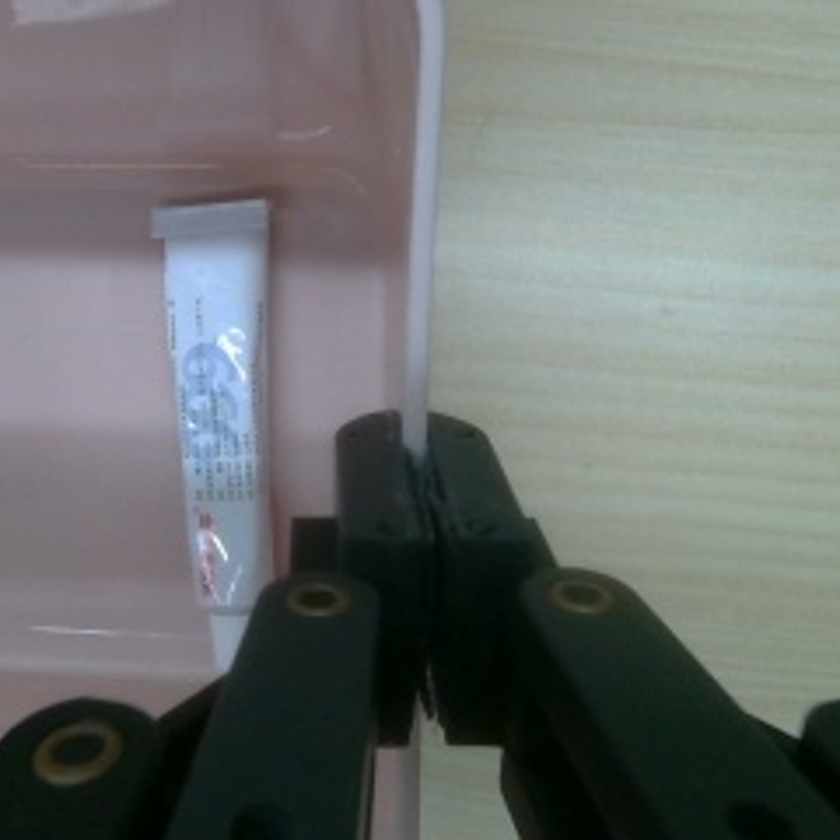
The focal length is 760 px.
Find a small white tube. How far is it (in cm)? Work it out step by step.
Location: (215, 435)
Endpoints: (210, 204), (210, 610)
Span in the image = 610 - 204 = 406 px
Actual span ≈ 11.1 cm
Distance from the camera = focal length * actual span / span in the image = 760 * 11.1 / 406 = 20.8 cm
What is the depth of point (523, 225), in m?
0.210
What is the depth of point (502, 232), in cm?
21.0
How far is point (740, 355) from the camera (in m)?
0.203
